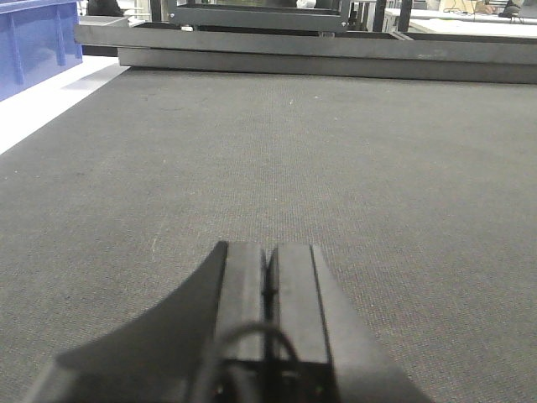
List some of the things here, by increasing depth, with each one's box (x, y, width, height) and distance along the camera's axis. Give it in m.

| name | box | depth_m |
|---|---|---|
| blue plastic bin | [0, 0, 82, 101] | 0.894 |
| gray metal frame | [76, 25, 461, 58] | 0.921 |

